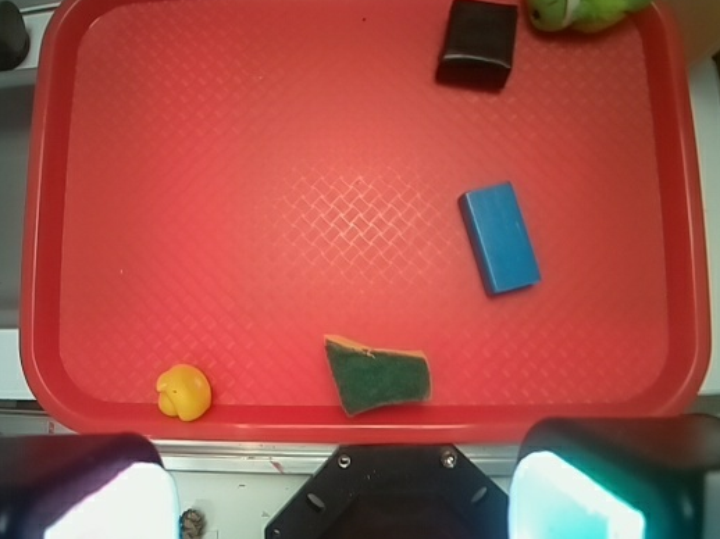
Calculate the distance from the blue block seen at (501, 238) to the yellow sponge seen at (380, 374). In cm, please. 11
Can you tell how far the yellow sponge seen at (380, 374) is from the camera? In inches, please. 10
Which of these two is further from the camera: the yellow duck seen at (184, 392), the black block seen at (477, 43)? black block
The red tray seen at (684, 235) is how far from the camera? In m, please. 0.28
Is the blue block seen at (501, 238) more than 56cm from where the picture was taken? No
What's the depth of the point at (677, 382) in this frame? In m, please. 0.27
